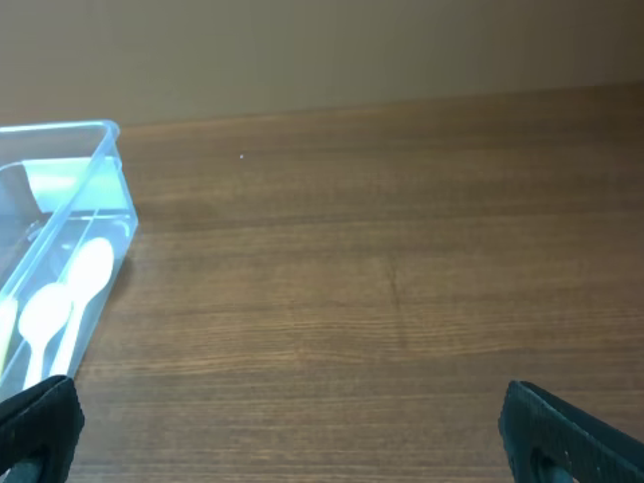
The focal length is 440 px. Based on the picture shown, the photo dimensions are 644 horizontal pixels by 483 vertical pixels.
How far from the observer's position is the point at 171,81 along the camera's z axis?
0.532 m

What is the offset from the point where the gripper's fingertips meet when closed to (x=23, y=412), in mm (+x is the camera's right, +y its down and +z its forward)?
(-45, -5, -23)

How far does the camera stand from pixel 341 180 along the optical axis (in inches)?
17.98

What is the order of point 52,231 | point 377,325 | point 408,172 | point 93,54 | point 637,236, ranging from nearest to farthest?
point 52,231 → point 377,325 → point 637,236 → point 408,172 → point 93,54

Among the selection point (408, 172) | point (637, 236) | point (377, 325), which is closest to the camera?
point (377, 325)

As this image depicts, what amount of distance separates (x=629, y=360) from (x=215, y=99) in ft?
1.638

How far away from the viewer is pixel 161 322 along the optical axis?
1.058ft

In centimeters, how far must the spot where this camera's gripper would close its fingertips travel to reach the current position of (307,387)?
19.7

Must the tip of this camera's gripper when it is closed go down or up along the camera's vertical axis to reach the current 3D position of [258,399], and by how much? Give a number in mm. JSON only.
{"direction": "down", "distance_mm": 66}

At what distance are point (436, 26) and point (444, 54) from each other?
0.037m

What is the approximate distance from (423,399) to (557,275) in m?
0.160

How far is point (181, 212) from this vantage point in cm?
42.2

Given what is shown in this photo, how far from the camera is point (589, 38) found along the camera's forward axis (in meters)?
0.560

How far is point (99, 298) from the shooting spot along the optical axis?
0.330 metres

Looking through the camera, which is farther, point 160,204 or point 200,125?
point 200,125

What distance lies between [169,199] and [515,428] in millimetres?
409

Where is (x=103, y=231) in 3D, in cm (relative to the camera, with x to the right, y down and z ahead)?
(-20.1, -0.9, 38.6)

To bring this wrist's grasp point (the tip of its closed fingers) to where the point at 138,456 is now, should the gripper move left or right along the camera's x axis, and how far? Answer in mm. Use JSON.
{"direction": "left", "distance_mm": 101}

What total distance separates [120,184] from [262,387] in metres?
0.234

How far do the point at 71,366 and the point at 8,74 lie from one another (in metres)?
0.420

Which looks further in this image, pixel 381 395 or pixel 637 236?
pixel 637 236

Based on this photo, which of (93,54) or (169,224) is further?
(93,54)

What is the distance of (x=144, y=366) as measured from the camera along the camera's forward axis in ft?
0.963

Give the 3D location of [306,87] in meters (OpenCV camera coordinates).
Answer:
(-0.021, -0.197, 0.558)

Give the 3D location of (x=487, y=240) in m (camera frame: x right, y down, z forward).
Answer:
(0.141, -0.001, 0.383)

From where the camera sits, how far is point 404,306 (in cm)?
33.1

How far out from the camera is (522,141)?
0.503m
